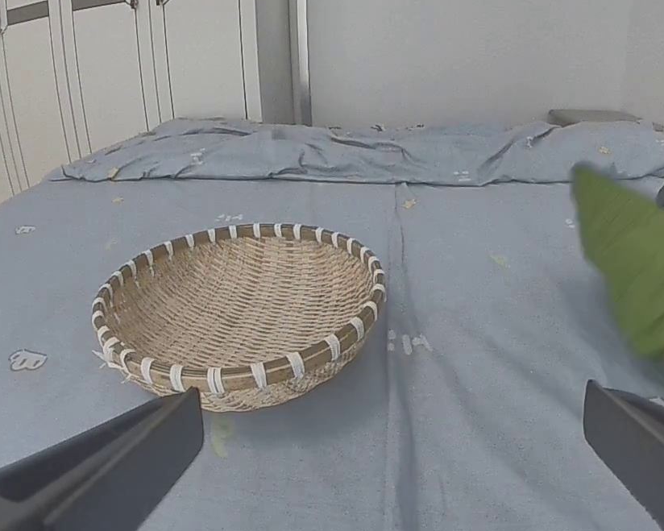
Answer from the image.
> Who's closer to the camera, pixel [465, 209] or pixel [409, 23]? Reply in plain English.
That would be pixel [465, 209].
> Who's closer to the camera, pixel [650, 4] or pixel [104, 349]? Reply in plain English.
That would be pixel [104, 349].
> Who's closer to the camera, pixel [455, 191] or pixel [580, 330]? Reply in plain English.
That would be pixel [580, 330].
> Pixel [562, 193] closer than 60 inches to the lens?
Yep
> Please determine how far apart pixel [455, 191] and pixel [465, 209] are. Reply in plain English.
Roughly 3.7 inches in a straight line.
